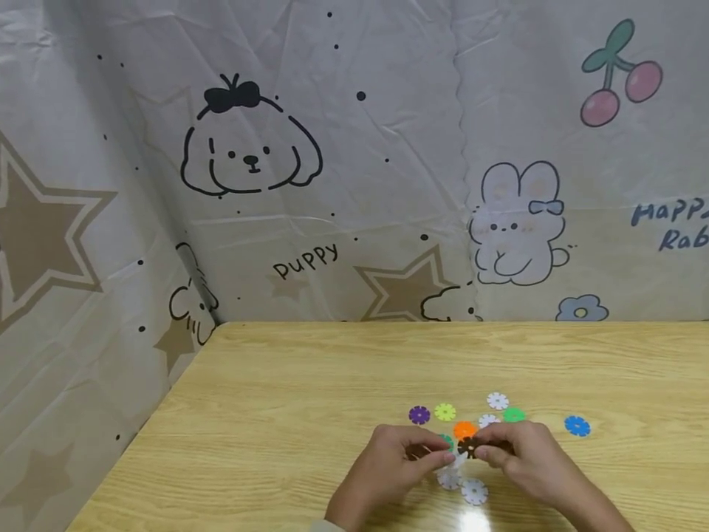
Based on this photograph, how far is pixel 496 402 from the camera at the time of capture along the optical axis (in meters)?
0.545

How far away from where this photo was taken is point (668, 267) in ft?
1.891

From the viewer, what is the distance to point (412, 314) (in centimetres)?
72.6

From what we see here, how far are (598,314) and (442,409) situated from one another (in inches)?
14.54

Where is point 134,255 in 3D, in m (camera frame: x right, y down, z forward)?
(-0.339, -0.017, 0.592)

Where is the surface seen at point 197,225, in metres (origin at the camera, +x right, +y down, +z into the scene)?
(-0.284, -0.081, 0.688)

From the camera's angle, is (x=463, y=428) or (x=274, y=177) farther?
(x=274, y=177)

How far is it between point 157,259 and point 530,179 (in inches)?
24.40

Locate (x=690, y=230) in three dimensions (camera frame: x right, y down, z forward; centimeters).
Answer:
(53.7, -6.4, 54.2)

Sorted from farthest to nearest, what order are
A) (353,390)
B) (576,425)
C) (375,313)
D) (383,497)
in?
1. (375,313)
2. (353,390)
3. (576,425)
4. (383,497)

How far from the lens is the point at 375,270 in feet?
2.217

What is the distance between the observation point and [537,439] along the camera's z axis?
0.362 m

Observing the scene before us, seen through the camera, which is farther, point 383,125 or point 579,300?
point 579,300

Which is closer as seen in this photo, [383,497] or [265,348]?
[383,497]

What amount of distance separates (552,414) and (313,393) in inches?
14.84

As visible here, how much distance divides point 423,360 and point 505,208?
32.7 cm

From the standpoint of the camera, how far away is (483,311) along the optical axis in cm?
69.7

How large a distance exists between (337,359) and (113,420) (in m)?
0.346

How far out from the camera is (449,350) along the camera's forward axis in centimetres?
65.9

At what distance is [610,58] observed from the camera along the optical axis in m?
0.437

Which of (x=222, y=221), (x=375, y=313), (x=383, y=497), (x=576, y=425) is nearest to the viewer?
(x=383, y=497)

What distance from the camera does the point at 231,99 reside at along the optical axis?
0.557 metres

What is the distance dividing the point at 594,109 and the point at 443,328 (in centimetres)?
46.8
